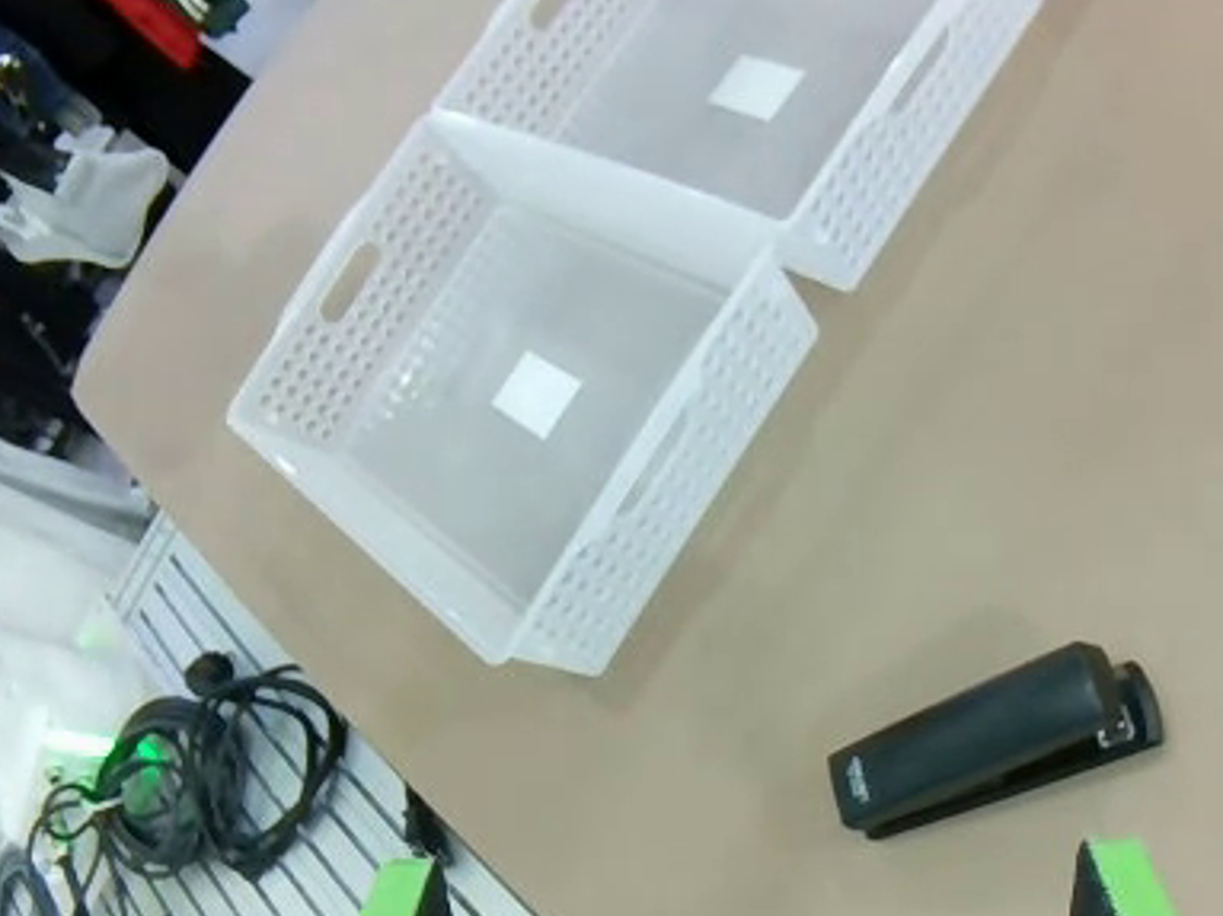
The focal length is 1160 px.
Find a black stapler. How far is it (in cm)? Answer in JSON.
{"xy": [997, 738], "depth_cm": 38.2}
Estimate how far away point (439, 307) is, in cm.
67.1
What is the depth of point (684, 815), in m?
0.485
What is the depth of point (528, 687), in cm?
54.8
